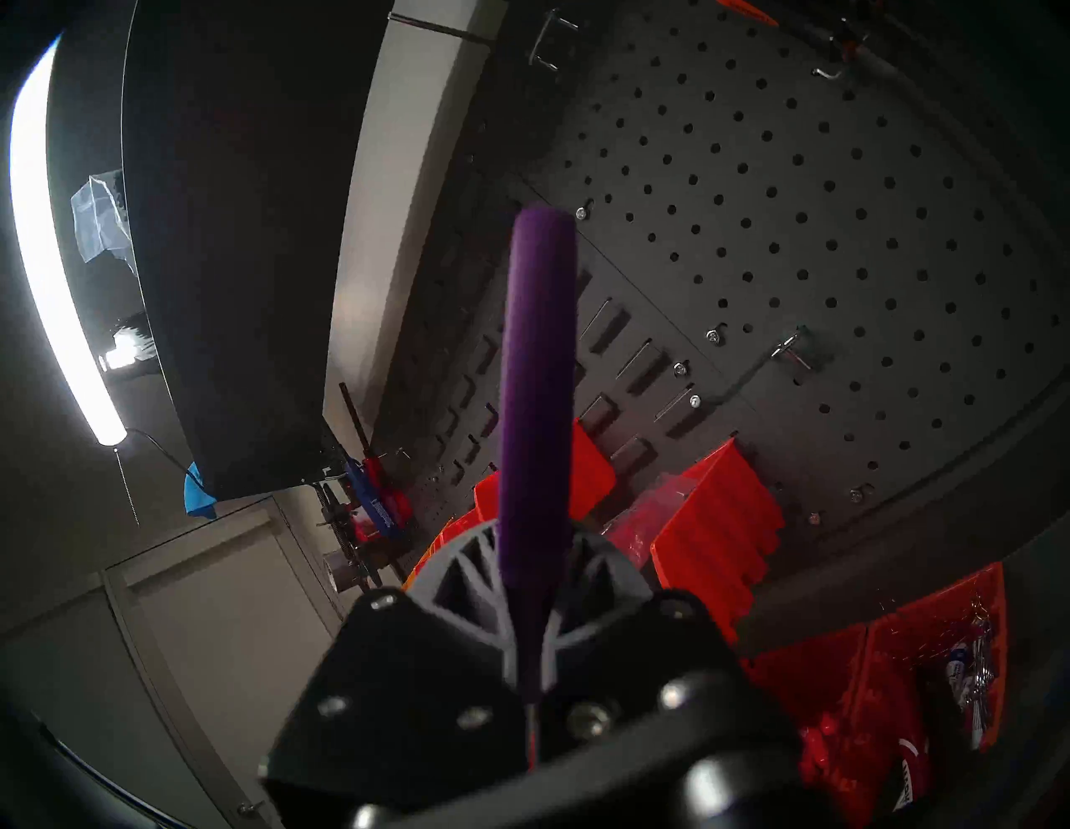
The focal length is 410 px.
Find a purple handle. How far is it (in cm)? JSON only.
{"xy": [537, 376], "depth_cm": 7.3}
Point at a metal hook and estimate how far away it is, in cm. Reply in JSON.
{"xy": [788, 348], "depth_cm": 25.7}
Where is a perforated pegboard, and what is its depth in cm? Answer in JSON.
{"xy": [811, 231], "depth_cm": 22.9}
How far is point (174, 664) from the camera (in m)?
1.652
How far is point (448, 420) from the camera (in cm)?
58.6
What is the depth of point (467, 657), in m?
0.067
